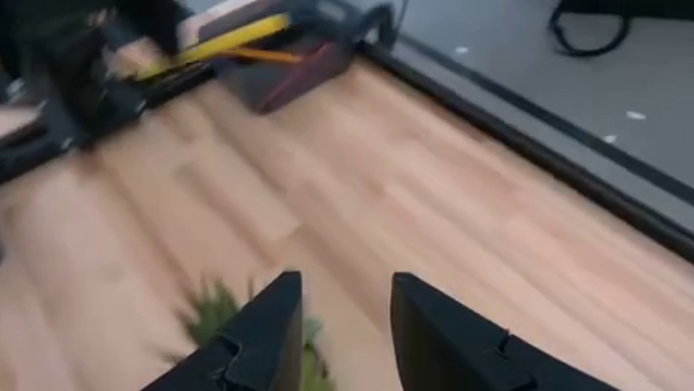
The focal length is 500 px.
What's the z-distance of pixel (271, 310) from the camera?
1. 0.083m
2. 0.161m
1
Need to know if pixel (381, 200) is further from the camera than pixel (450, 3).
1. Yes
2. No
2
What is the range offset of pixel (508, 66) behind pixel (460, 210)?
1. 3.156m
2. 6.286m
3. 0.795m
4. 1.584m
4
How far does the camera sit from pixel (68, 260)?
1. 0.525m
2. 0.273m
1
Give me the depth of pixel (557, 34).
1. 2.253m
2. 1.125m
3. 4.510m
1
